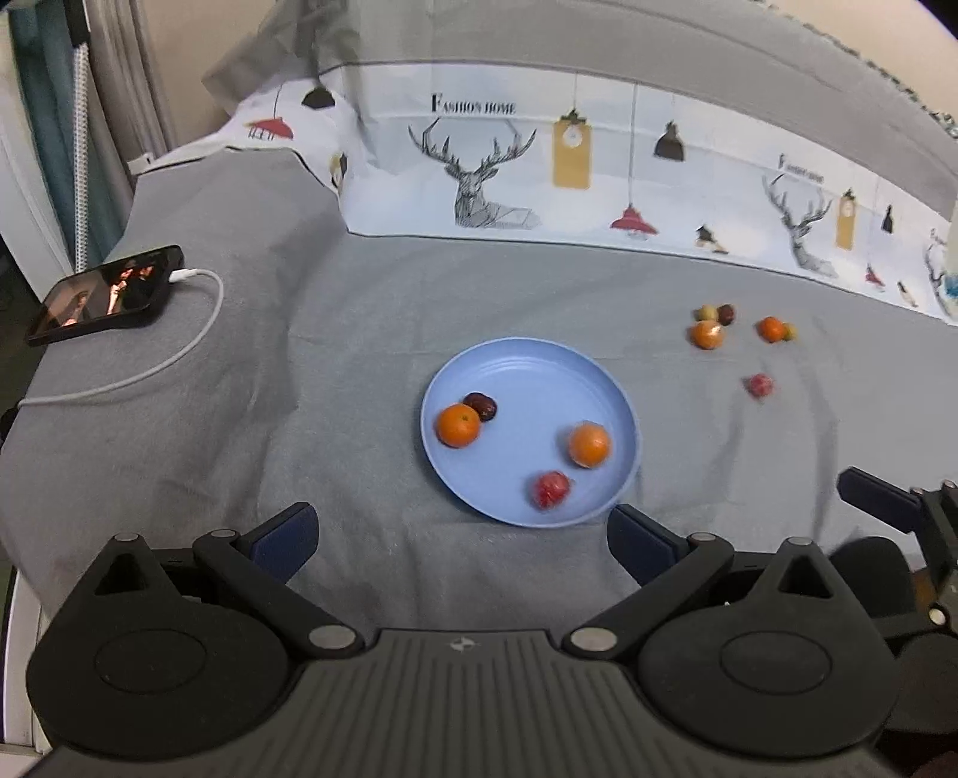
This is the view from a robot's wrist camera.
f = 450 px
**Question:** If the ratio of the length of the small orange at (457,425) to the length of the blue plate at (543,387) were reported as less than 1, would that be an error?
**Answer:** No

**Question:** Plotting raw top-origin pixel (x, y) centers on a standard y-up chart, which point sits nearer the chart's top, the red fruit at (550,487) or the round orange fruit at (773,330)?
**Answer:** The red fruit

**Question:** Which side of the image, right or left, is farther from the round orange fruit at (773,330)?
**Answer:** Left

